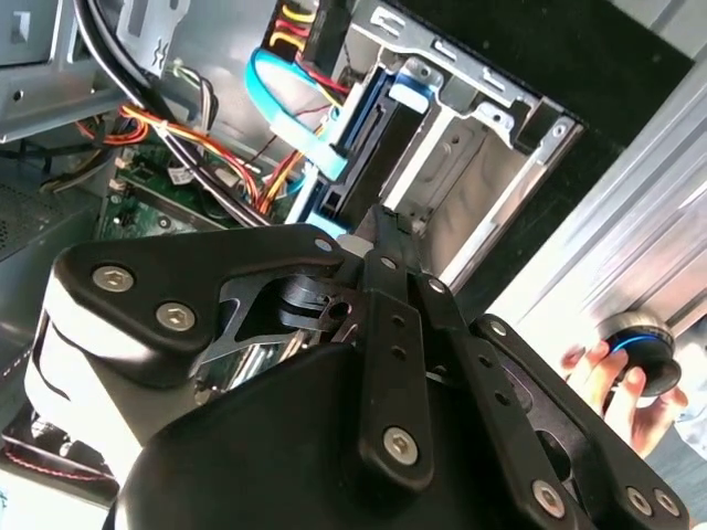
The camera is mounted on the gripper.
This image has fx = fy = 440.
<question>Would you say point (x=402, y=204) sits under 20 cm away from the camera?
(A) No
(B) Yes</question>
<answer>(A) No</answer>
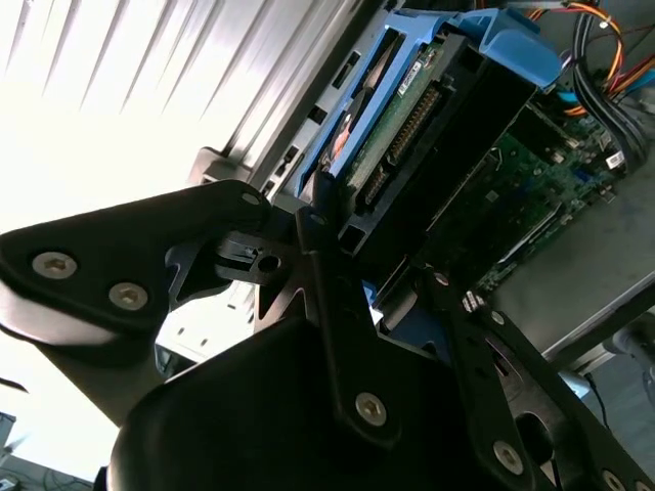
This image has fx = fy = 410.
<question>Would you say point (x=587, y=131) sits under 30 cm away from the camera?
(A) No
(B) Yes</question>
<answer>(A) No</answer>
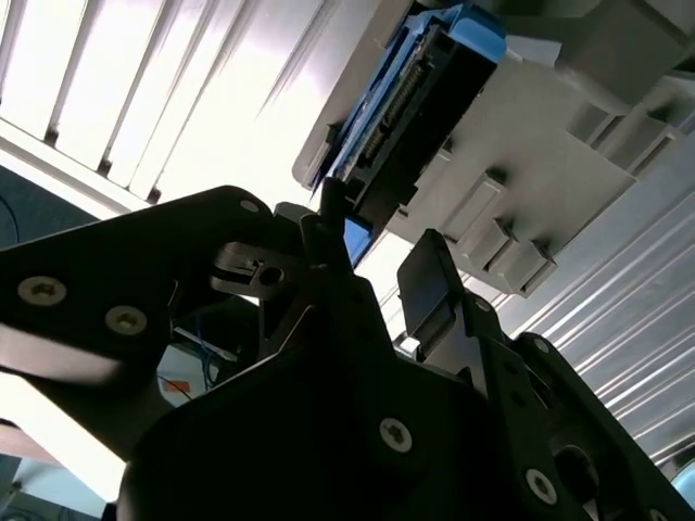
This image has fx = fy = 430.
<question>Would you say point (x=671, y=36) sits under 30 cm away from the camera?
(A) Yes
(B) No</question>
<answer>(A) Yes</answer>
